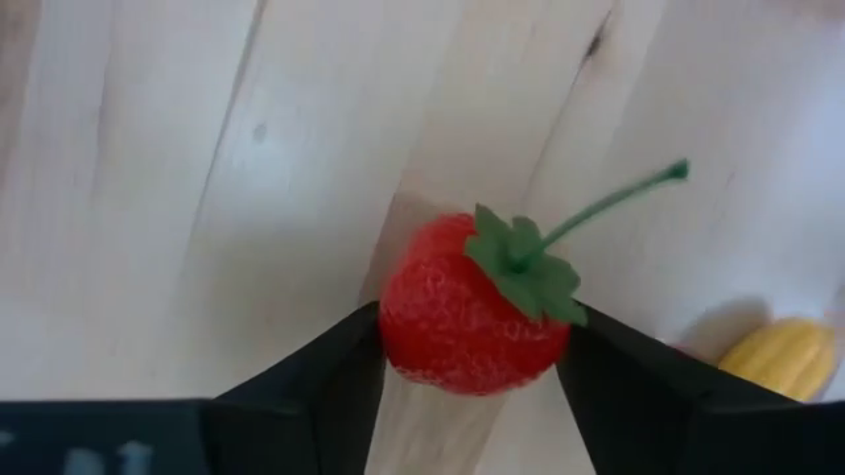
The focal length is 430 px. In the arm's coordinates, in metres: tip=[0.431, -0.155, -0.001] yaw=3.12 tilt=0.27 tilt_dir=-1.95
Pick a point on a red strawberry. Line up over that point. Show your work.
Red strawberry: at (465, 321)
Where the gripper would land: (466, 315)
Offset right in the image ≈ -0.005 m
Offset up in the image ≈ 0.006 m
Image right, in the arm's axes = (cos(yaw), sin(yaw)) = (cos(3.12), sin(3.12)) = (-1.000, 0.022)
Image up, in the arm's axes = (-sin(yaw), cos(yaw)) = (-0.022, -1.000)
Move = offset right × image right + offset up × image up = -0.005 × (-1.000, 0.022) + 0.006 × (-0.022, -1.000) = (0.005, -0.006) m
Target = tip + move = (0.431, -0.155) + (0.005, -0.006) = (0.436, -0.161) m
Distance to move = √(0.005² + (-0.006)²) = 0.008 m
Lined up before moving (within 0.02 m)? 0.008 < 0.02, so yes
